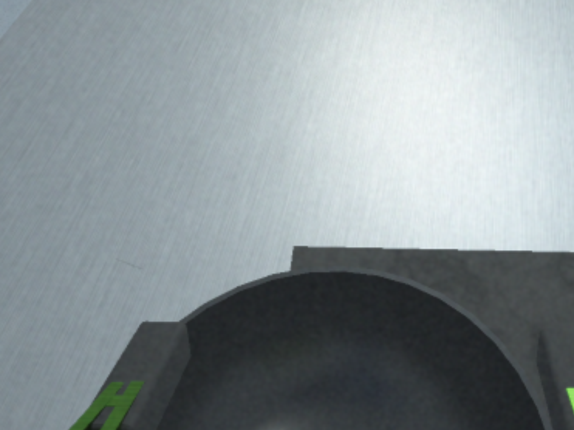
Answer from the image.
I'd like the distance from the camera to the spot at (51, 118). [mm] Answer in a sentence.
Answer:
The spot at (51, 118) appears at a camera distance of 506 mm.
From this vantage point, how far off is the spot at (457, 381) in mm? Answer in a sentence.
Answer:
From the viewpoint of this photo, the spot at (457, 381) is 321 mm away.
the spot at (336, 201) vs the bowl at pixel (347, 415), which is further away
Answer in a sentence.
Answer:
Looking at the spot at (336, 201) and the bowl at pixel (347, 415), the one further back is the spot at (336, 201).
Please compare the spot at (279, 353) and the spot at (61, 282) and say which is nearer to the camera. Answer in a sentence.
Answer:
Of the spot at (279, 353) and the spot at (61, 282), the shallower in depth is the spot at (279, 353).
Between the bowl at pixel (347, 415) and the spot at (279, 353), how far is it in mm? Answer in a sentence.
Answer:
The estimated distance from the bowl at pixel (347, 415) to the spot at (279, 353) is 48 mm.
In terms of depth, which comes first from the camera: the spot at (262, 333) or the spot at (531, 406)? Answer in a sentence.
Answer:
Depth-wise, of the spot at (262, 333) and the spot at (531, 406), the nearer is the spot at (531, 406).
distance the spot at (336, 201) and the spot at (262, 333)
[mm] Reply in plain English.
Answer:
Straight-line distance, the spot at (336, 201) to the spot at (262, 333): 122 mm.
